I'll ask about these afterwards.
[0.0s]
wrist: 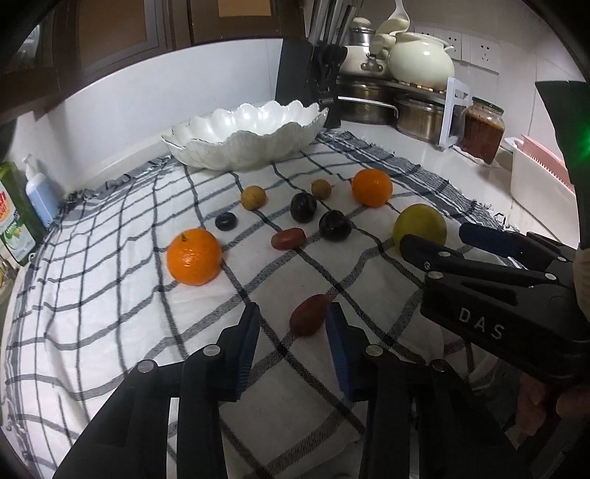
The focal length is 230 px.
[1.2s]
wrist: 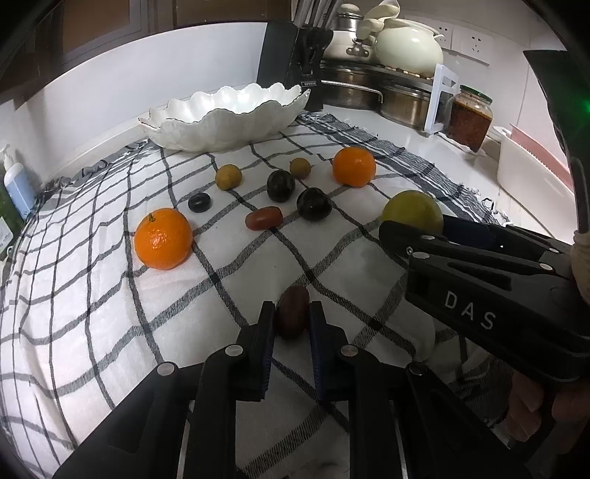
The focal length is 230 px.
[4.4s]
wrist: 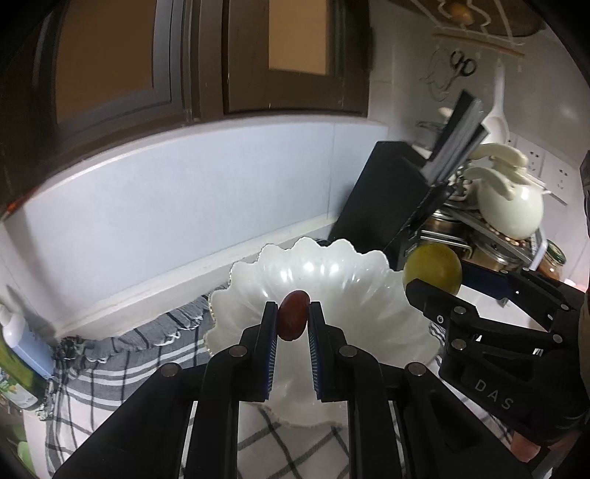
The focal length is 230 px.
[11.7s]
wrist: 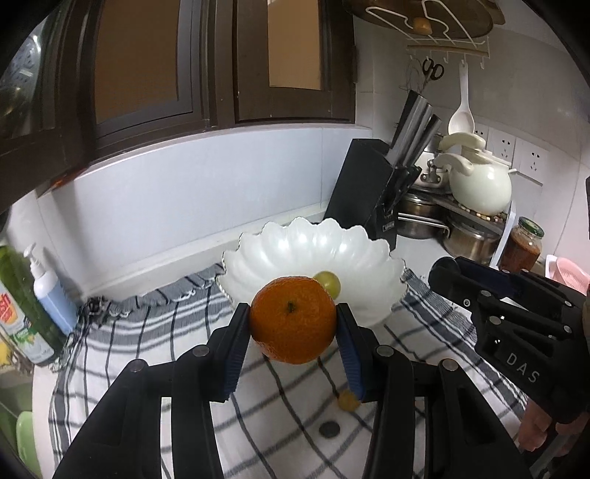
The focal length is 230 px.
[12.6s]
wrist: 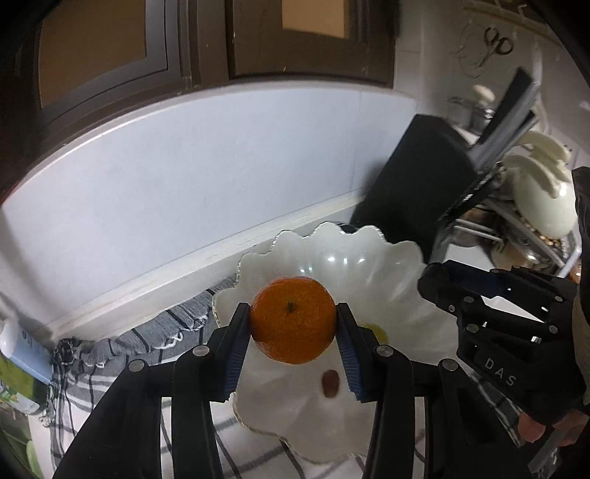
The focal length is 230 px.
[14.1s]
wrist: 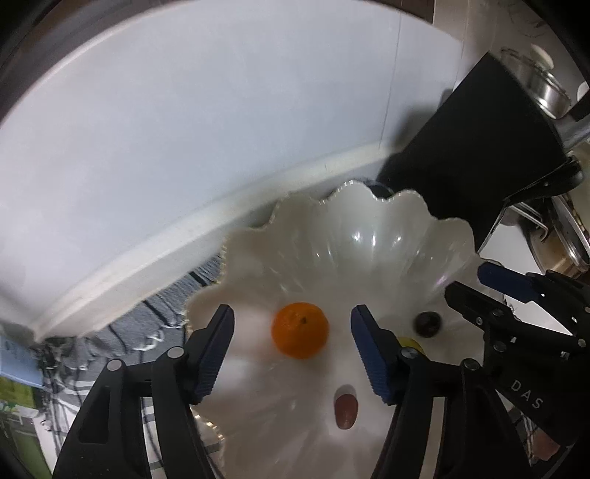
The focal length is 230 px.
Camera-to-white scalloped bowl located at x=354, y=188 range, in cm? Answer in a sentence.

The distance from the camera to the white scalloped bowl located at x=354, y=188 is 20.0 cm.

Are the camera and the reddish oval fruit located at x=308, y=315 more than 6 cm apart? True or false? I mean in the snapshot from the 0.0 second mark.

true

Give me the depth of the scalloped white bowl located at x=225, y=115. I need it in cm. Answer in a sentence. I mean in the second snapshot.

The depth of the scalloped white bowl located at x=225, y=115 is 21.1 cm.

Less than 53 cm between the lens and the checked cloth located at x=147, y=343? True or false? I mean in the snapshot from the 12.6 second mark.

true

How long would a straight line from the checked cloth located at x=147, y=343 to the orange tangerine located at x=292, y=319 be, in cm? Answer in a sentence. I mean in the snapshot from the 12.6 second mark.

The distance from the checked cloth located at x=147, y=343 to the orange tangerine located at x=292, y=319 is 25.4 cm.

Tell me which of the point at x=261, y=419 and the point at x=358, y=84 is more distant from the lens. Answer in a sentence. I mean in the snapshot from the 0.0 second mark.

In terms of distance to the camera, between the point at x=261, y=419 and the point at x=358, y=84 the larger belongs to the point at x=358, y=84.

